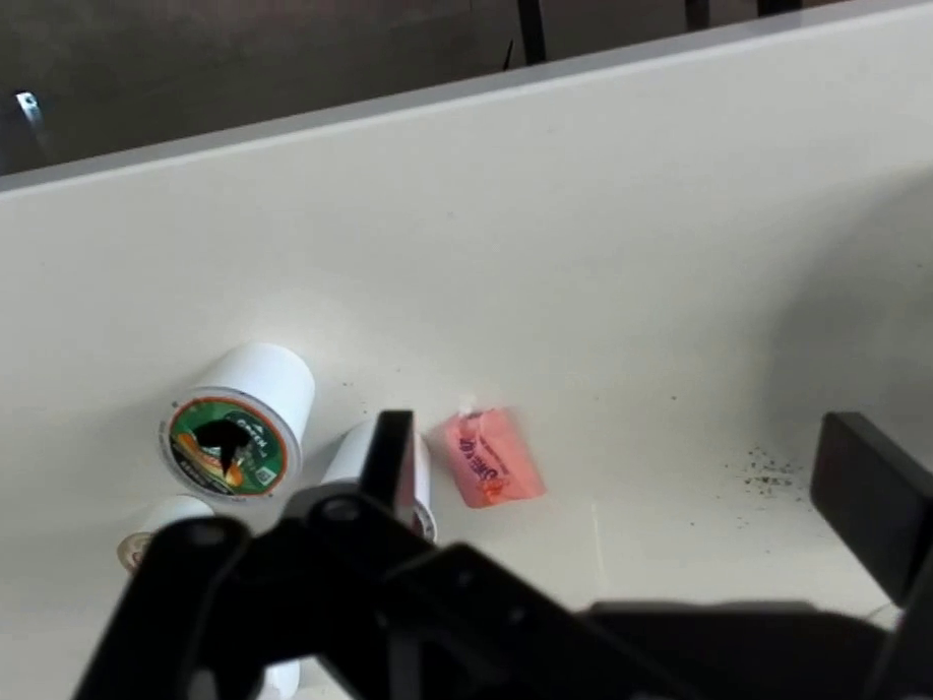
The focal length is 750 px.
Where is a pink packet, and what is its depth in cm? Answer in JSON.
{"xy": [492, 458], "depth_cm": 29.2}
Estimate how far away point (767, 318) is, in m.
0.263
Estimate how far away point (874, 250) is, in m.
0.248
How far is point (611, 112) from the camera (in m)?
0.233
